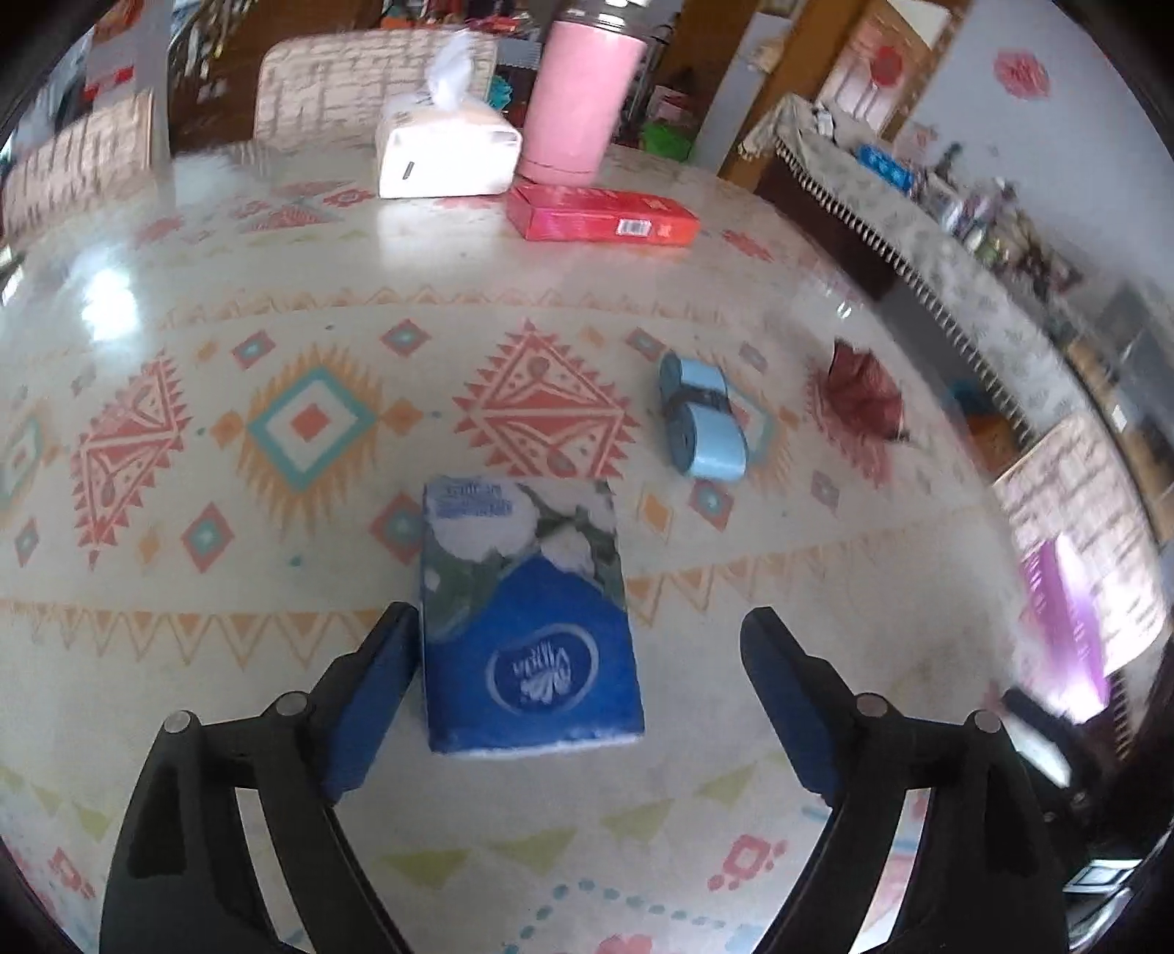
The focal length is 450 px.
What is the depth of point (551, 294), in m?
0.222
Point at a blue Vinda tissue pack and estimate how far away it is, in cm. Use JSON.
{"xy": [527, 637], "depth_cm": 10.3}
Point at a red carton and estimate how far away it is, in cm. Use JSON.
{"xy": [548, 213], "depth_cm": 23.5}
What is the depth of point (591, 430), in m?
0.179
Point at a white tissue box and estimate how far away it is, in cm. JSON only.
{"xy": [430, 150], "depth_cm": 22.0}
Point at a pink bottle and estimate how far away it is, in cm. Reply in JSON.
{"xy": [560, 133], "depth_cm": 26.1}
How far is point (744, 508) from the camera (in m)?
0.180
